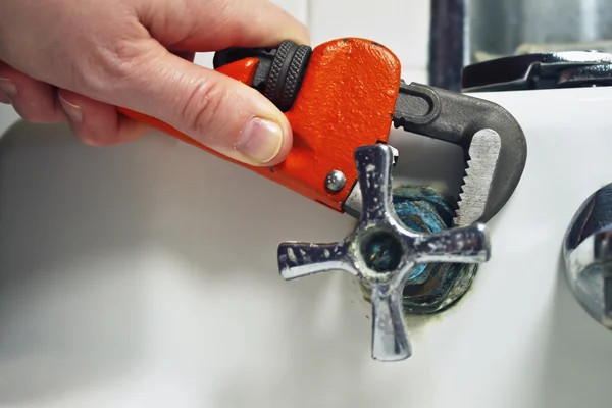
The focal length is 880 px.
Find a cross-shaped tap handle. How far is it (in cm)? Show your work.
Position in the image: (383, 252)
Edges: (366, 146), (399, 360)
Apparent span = √((399 − 366)² + (360 − 146)²) = 217 px
True span ≈ 7.0 cm
Distance = focal length × true span ÷ apparent span = 880 × 7.0 ÷ 217 = 28.4 cm
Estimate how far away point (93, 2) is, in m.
0.315
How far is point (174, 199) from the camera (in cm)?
35.2
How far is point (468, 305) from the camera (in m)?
0.331
